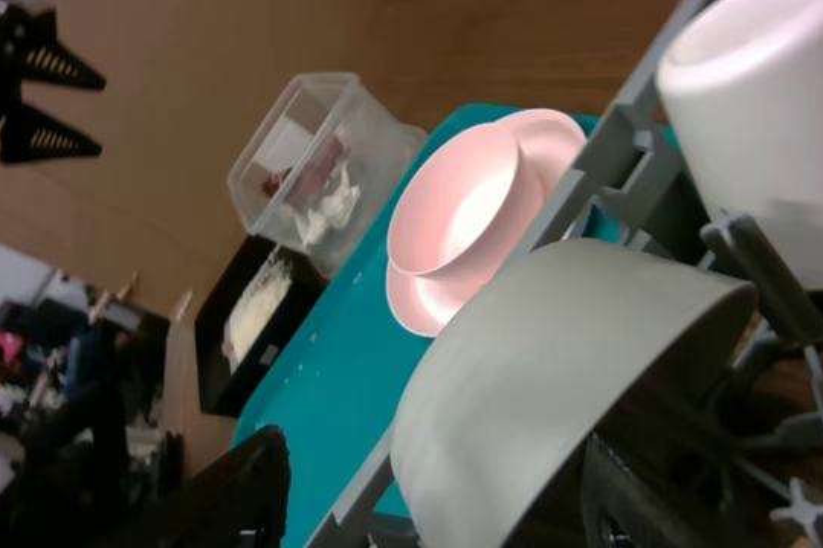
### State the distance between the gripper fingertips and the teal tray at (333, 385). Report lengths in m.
The distance from the fingertips to the teal tray is 0.348 metres.

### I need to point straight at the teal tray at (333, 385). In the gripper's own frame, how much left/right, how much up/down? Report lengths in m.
The in-plane displacement from the gripper axis to the teal tray at (333, 385) amounts to 0.087 metres to the left and 0.195 metres down.

